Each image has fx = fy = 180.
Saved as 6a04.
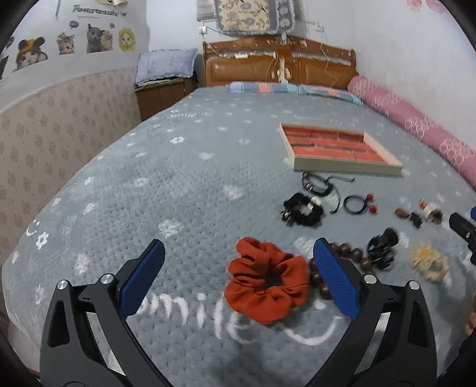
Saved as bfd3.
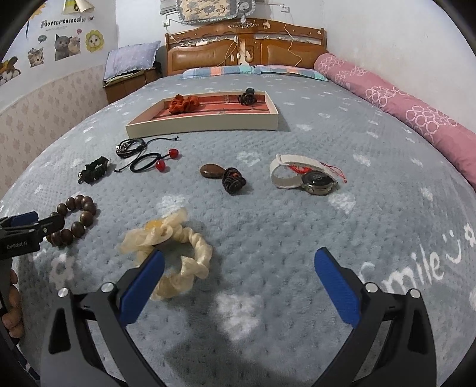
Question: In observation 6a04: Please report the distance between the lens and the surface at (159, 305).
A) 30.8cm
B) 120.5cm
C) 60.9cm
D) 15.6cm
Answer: D)

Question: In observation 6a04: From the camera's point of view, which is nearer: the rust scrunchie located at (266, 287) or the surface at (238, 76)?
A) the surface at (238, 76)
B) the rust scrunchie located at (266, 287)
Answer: B)

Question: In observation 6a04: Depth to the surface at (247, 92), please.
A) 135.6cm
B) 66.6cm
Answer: A)

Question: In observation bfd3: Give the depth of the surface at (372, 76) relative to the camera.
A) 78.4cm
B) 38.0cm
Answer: A)

